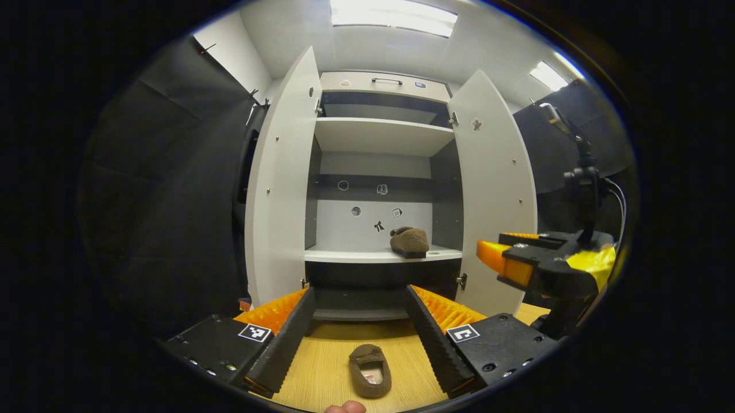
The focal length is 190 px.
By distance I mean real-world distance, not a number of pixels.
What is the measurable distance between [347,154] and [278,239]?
58.3 centimetres

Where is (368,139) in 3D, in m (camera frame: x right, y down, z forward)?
(0.009, -0.293, 0.628)

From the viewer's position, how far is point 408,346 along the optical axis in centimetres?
37.7

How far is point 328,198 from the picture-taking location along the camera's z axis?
743 millimetres

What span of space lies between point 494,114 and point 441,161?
14.55 inches

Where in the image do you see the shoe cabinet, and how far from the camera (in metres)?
(382, 86), 0.529 metres

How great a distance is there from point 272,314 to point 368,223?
67.2 centimetres

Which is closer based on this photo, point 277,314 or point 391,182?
point 277,314

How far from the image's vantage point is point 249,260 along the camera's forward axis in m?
0.184

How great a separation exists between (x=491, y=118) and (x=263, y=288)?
0.580 m

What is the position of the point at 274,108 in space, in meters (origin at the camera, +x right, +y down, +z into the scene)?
(-0.137, -0.174, 0.211)

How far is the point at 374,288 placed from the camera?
2.038ft

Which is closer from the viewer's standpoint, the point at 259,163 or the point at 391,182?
the point at 259,163

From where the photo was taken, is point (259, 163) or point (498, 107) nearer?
point (259, 163)

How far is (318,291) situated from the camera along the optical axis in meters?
0.562

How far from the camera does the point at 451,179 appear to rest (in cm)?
58.4

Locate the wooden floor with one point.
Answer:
(327, 355)

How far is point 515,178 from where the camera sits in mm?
269

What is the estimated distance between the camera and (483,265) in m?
0.359
